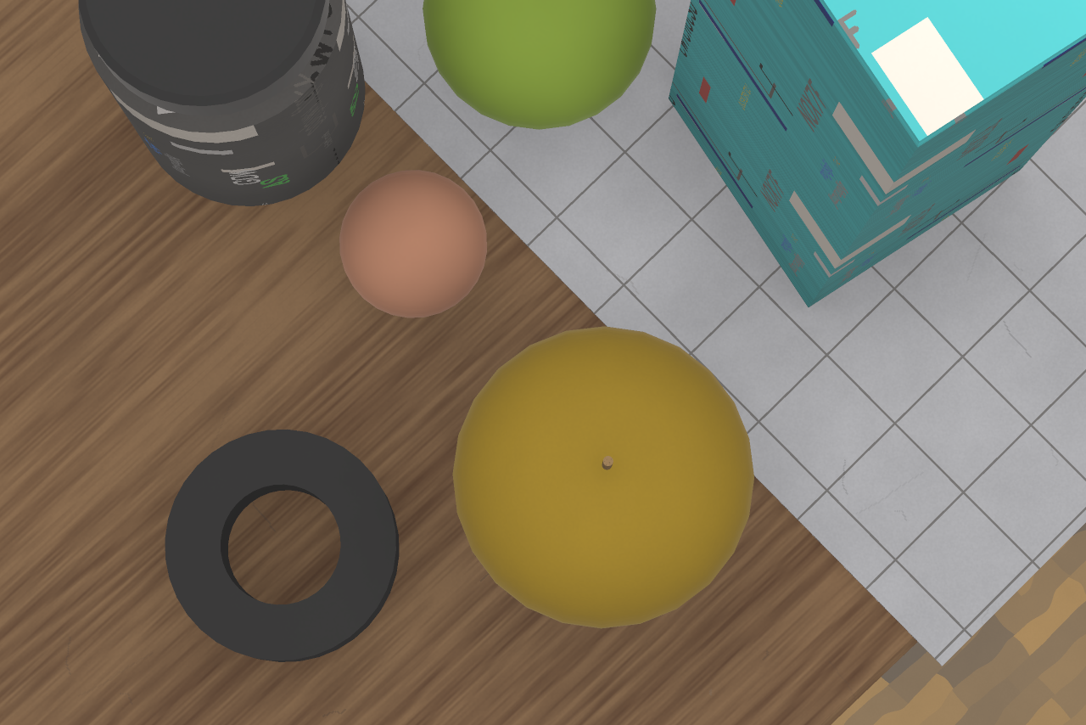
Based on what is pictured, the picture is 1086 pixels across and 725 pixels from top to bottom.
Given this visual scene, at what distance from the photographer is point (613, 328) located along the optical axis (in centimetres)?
72.8

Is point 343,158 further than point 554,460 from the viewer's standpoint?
Yes

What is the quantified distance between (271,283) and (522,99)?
3.63 inches

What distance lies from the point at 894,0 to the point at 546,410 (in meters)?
0.179

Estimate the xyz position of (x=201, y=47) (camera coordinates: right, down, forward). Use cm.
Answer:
(-8.0, -7.4, 65.6)

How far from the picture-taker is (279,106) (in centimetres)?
67.3

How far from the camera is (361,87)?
76.0cm

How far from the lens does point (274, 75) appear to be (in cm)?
65.6

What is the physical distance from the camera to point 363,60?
781mm

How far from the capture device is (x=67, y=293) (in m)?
0.773

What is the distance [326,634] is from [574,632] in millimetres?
69

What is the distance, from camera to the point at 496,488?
70.5cm

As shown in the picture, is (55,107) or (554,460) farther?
(55,107)

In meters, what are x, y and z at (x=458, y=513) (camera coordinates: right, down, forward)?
(-0.022, 0.039, 0.724)

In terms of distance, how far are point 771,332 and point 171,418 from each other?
0.167m

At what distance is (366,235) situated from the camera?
74.0cm

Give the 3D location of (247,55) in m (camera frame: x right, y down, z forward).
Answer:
(-0.069, -0.072, 0.656)

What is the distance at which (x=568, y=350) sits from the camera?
713 mm

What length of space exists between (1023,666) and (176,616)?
2.525ft

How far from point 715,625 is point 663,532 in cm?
7.2

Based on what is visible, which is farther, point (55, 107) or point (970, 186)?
point (55, 107)
